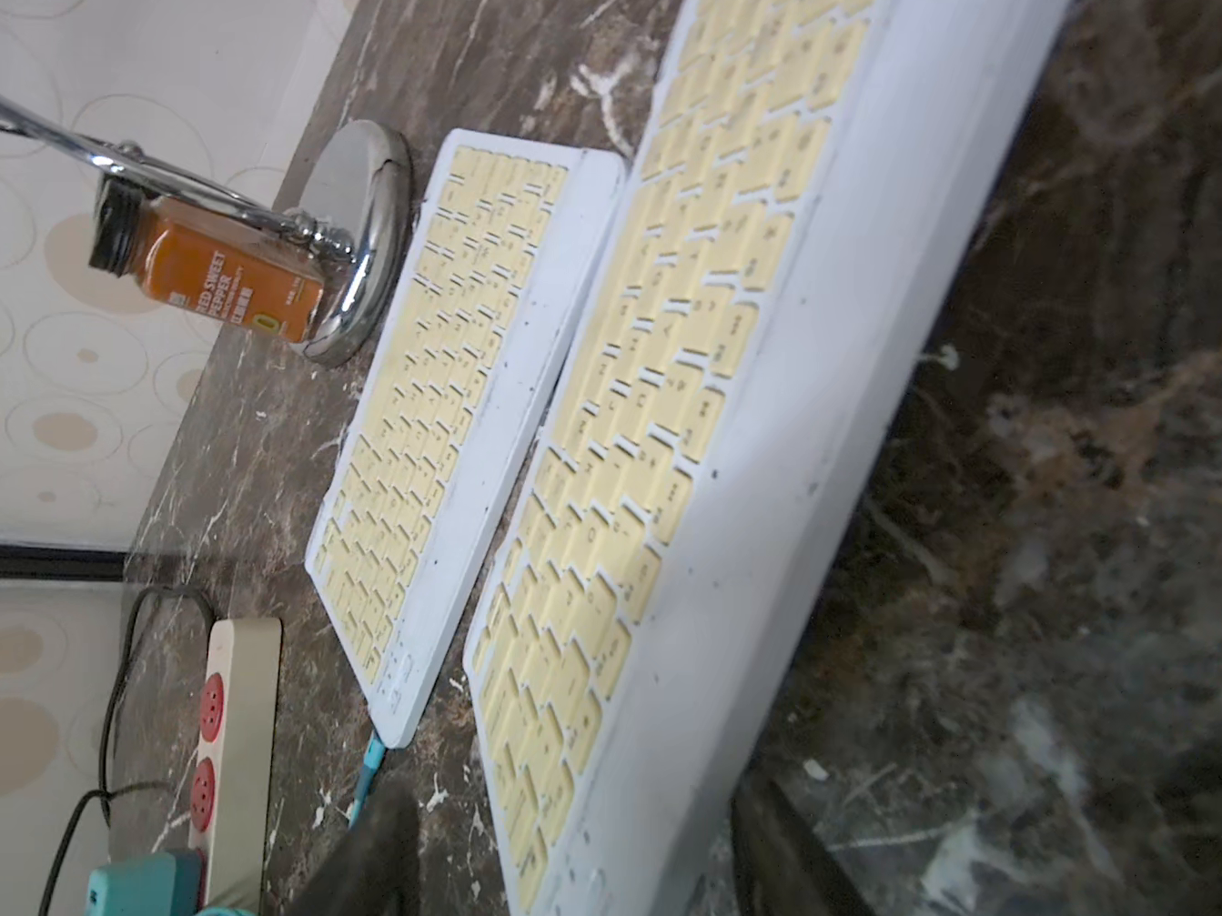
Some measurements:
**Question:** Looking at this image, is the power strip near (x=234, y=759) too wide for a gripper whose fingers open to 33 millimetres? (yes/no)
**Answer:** yes

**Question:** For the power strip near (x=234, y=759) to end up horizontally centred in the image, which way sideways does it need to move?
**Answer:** right

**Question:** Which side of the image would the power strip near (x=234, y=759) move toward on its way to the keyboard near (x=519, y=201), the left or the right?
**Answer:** right

